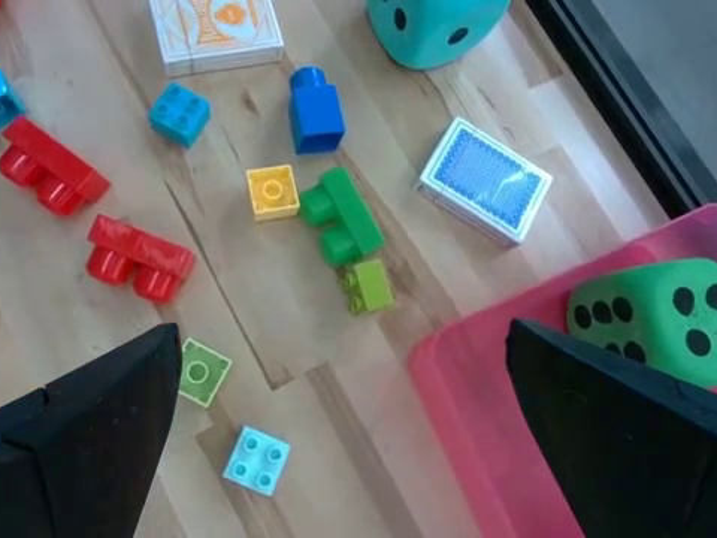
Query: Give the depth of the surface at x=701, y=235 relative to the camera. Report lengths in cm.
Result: 38.2 cm
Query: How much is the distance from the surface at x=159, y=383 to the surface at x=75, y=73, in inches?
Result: 13.6 in
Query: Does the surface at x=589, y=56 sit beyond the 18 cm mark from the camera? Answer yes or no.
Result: yes
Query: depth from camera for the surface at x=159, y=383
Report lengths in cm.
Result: 8.9 cm
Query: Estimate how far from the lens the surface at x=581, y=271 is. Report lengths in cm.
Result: 38.8 cm
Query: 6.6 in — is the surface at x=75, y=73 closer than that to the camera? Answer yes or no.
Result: no
